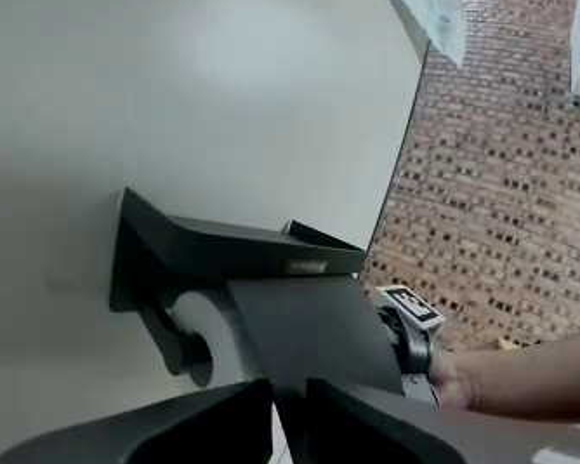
1. Any idea how far the surface at (223,195) is from the surface at (334,223)? In cm, please.
17.9
2. Any idea how far the surface at (77,183) is from the surface at (356,162)? In cm, please.
32.0
3. Any idea how far the surface at (507,127) is from the surface at (457,113)? In cm, please.
46.5
4. What's the z-distance of the surface at (223,195) from the camera? In cm, please.
22.1
5. whats closer to the camera the surface at (356,162) or the surface at (77,183)
surface at (77,183)
